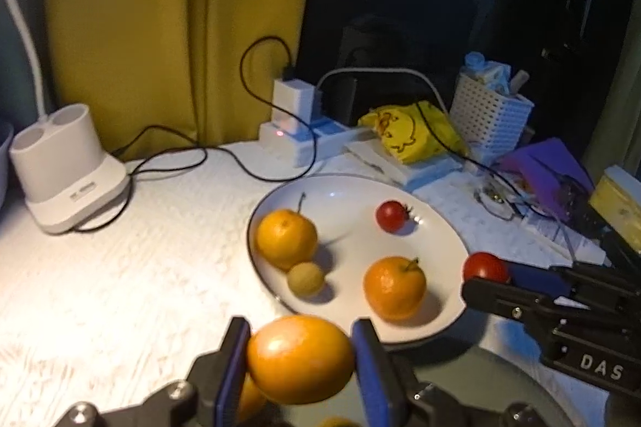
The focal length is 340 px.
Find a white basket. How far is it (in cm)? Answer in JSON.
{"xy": [488, 119], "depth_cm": 40.2}
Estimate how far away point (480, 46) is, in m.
0.603
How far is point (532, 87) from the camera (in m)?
0.756
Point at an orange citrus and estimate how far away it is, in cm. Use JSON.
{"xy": [299, 359], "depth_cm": 9.8}
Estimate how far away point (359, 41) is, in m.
0.441
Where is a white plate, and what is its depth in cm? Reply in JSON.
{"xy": [342, 205], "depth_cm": 30.5}
